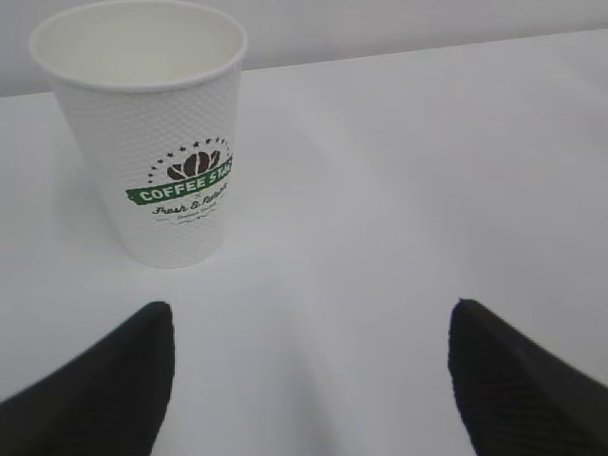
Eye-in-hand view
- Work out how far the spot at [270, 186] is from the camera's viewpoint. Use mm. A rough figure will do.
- 312 millimetres
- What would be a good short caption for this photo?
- Paper coffee cup on a white table
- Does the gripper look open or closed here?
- Open
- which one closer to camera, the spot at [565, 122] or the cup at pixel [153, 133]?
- The cup at pixel [153, 133]
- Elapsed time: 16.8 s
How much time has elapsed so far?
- The elapsed time is 16.8 s.
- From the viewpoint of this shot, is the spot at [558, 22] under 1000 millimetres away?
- Yes
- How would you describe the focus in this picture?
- The scene is fairly clear, but the dark gripper fingers in the foreground are blurry.
